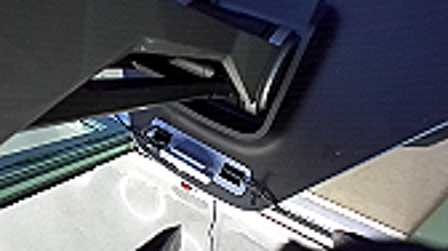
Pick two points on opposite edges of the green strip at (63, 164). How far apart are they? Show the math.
True span ≈ 11.7 cm
Edges: (54, 143), (69, 178)
Span in pixels = √((69 − 54)² + (178 − 143)²) = 38 px
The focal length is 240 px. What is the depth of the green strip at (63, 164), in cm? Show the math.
Distance = focal length × true span / span in pixels = 240 × 11.7 / 38 = 73.9 cm
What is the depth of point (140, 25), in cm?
13.1
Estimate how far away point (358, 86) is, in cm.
31.3
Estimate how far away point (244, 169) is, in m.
0.406
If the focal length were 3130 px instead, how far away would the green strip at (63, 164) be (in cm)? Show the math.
Distance = focal length × true span / span in pixels = 3130 × 11.7 / 38 = 963.7 cm
